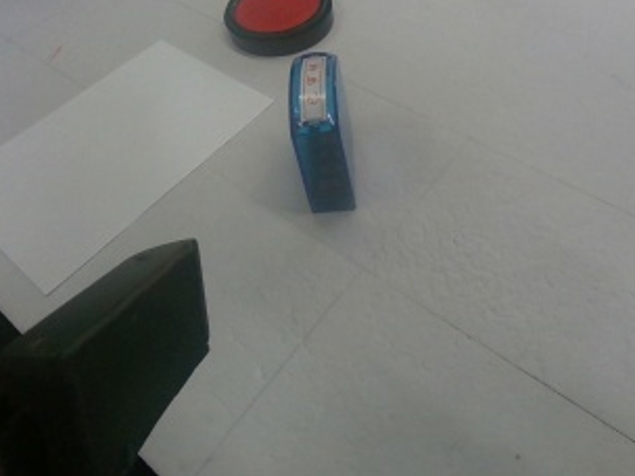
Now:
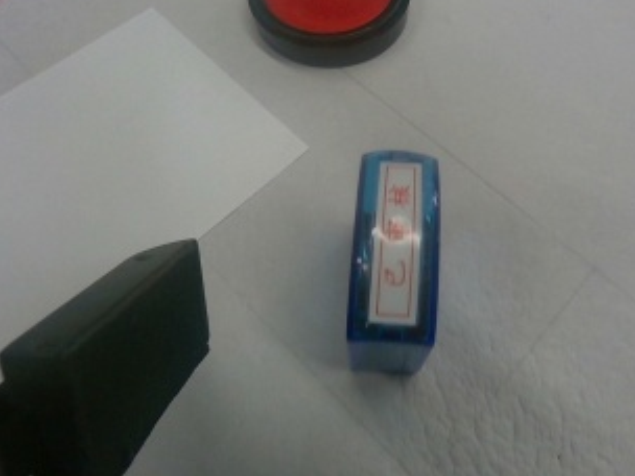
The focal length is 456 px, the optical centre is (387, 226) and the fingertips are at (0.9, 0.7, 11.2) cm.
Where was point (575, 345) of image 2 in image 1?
[459, 180]
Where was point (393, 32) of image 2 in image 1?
[324, 25]
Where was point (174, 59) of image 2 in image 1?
[179, 66]
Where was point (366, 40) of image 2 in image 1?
[306, 32]
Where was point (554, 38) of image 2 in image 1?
[433, 17]
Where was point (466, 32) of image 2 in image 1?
[374, 21]
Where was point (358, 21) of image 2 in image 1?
[298, 21]
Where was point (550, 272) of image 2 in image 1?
[440, 144]
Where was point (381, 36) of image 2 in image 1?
[315, 28]
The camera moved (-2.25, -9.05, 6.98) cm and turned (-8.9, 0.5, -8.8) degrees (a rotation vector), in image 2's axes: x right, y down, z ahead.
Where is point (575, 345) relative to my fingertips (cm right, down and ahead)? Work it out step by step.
Same point in image 1: (459, 180)
Lens distortion: small
With the camera's turn undone = (459, 180) rotated by (8.9, -0.5, 8.8) degrees = (469, 119)
Disparity in y = 119 − 345 = -226 px
Pixels from centre = 119 − 226 = -107 px
Depth = (focal length × move down − pixels from centre × move ahead) / disparity = (456 × (-9.05) − (-107) × 6.98) / (-226) = (-4126.8 − (-746.86)) / (-226) = -3379.94 / (-226) = 15.0 cm
Right of the camera = (x − centre x) × depth / focal length = (575 − 387) × 15.0 / 456 = 6.2 cm
Down from the camera = (y − centre y) × depth / focal length = (345 − 226) × 15.0 / 456 = 3.9 cm
Offset = (right, down, depth) − fingertips = (6.2, 3.9, 15.0) − (0.9, 0.7, 11.2) = (5.3, 3.2, 3.8) cm
Between the fingers? no
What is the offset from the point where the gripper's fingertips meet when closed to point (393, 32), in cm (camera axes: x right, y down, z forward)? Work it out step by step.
Same point in image 1: (324, 25)
Lens distortion: small
With the camera's turn undone = (324, 25) rotated by (8.9, -0.5, 8.8) degrees = (354, -75)
Disparity in y = -75 − 32 = -107 px
Pixels from centre = -75 − 226 = -301 px
Depth = (focal length × move down − pixels from centre × move ahead) / disparity = (456 × (-9.05) − (-301) × 6.98) / (-107) = (-4126.8 − (-2100.98)) / (-107) = -2025.82 / (-107) = 18.9 cm
Right of the camera = (x − centre x) × depth / focal length = (393 − 387) × 18.9 / 456 = 0.2 cm
Down from the camera = (y − centre y) × depth / focal length = (32 − 226) × 18.9 / 456 = -8.0 cm
Offset = (right, down, depth) − fingertips = (0.2, -8.0, 18.9) − (0.9, 0.7, 11.2) = (-0.7, -8.7, 7.7) cm
Between the fingers? no
